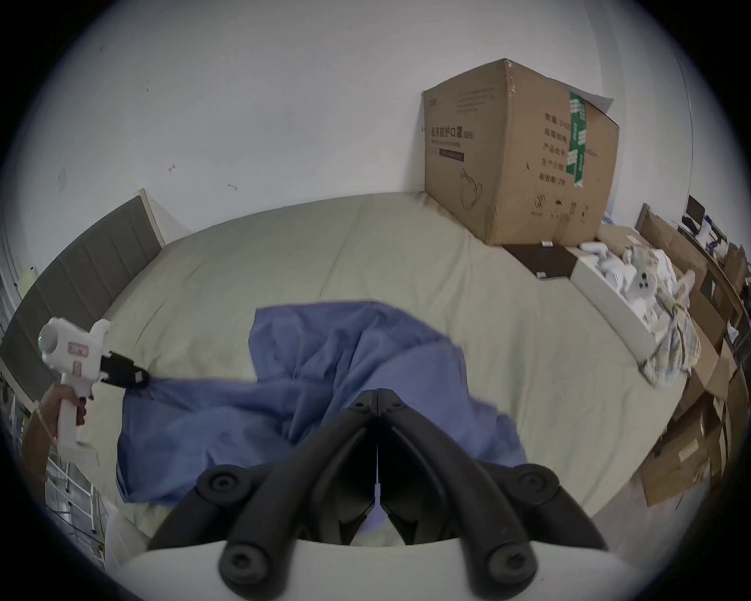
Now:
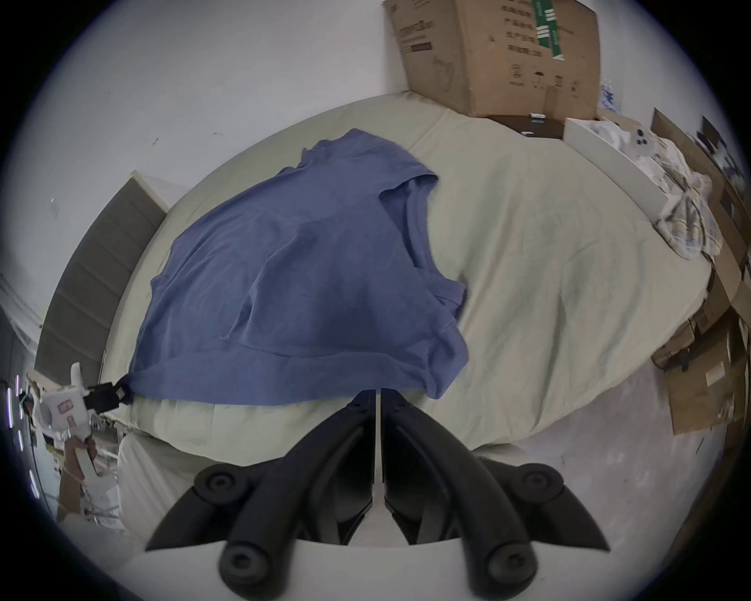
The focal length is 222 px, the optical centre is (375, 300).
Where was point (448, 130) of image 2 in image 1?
[471, 268]
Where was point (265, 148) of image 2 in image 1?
[278, 223]
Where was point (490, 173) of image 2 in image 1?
[511, 339]
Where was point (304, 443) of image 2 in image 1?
on the gripper
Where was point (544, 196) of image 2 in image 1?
[555, 368]
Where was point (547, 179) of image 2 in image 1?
[558, 344]
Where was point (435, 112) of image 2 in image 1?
[456, 235]
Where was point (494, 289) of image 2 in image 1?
hidden
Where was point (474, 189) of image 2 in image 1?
[497, 362]
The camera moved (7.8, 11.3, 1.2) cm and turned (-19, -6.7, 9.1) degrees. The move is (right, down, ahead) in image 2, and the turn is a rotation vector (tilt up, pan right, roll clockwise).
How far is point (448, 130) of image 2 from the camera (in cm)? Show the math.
Same point in image 1: (471, 268)
Lens distortion: too large to triangulate
Estimated depth: about 36.2 cm
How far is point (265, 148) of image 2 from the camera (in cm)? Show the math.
Same point in image 1: (278, 223)
Lens distortion: too large to triangulate
Estimated depth: about 65.5 cm
